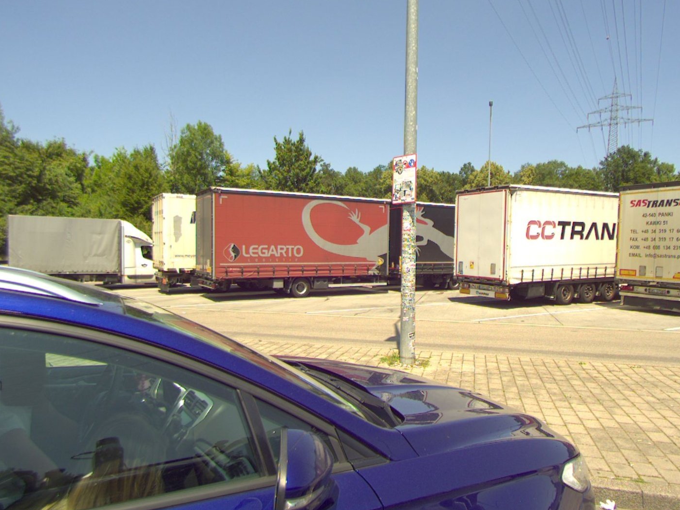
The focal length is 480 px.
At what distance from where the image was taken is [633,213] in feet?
51.7

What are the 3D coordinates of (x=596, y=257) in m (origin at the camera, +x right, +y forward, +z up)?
(9.84, 18.26, -0.09)

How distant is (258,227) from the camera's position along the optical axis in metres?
18.2

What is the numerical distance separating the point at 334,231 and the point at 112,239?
1049 cm

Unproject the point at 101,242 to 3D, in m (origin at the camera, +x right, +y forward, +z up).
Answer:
(-10.86, 21.98, 0.54)

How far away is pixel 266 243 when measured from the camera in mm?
18402

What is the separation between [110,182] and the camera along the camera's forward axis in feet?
135

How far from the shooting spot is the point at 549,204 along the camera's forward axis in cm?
1687

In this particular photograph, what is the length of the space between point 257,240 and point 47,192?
2836 centimetres

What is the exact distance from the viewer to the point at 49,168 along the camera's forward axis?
39641mm

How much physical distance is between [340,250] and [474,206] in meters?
5.84

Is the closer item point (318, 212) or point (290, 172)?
point (318, 212)

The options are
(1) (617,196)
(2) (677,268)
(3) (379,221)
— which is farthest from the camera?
(3) (379,221)

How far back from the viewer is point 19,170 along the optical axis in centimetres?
3712

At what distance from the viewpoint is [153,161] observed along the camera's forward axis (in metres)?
43.9

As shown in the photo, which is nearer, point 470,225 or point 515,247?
point 515,247

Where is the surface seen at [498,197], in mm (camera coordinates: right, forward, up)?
(5275, 16022, 1863)

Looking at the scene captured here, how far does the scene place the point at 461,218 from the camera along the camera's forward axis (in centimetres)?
1752

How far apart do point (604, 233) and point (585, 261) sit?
156cm

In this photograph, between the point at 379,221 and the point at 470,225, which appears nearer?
the point at 470,225

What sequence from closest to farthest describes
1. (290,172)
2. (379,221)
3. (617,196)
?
(617,196), (379,221), (290,172)

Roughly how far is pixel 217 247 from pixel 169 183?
30482mm

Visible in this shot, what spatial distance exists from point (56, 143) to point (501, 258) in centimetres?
4357
